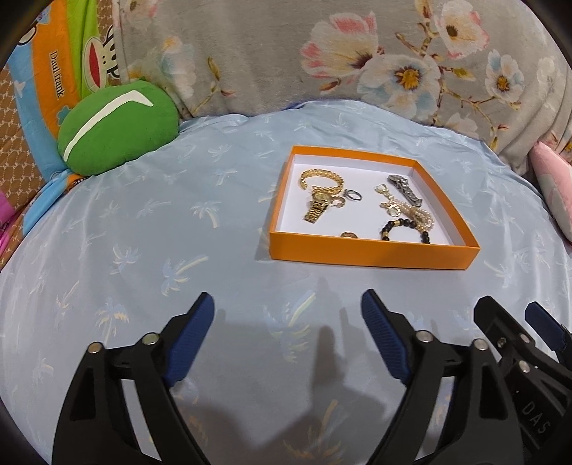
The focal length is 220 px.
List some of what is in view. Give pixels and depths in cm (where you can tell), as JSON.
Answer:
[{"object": "green round cushion", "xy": [118, 127], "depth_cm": 36.7}, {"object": "gold watch", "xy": [317, 207], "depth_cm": 23.8}, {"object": "grey floral blanket", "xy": [321, 53], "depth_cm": 37.3}, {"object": "gold bangle", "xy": [320, 178]}, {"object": "black bead bracelet", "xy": [405, 223]}, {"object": "silver watch", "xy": [405, 188], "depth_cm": 27.3}]

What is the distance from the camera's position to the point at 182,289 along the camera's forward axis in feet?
0.539

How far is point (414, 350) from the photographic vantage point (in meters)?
0.061

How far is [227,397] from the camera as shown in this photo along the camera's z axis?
0.103 m

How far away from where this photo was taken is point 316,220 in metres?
0.232

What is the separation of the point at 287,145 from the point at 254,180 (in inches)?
5.39

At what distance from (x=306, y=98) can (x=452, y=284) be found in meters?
0.510

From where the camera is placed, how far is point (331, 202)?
0.841ft

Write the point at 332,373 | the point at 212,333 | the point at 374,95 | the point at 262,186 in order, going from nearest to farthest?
the point at 332,373, the point at 212,333, the point at 262,186, the point at 374,95

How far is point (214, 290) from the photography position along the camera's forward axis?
165mm

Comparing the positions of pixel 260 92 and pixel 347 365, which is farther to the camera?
pixel 260 92

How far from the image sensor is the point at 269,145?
1.276ft

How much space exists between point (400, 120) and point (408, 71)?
133 mm

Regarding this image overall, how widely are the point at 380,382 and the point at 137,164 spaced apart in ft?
1.700

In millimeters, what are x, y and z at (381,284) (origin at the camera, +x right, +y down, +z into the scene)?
(80, 44, 169)

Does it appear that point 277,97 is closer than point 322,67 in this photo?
No

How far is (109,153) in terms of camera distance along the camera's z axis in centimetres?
36.6

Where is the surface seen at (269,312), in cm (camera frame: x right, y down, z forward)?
(-1.2, 5.8, 15.2)
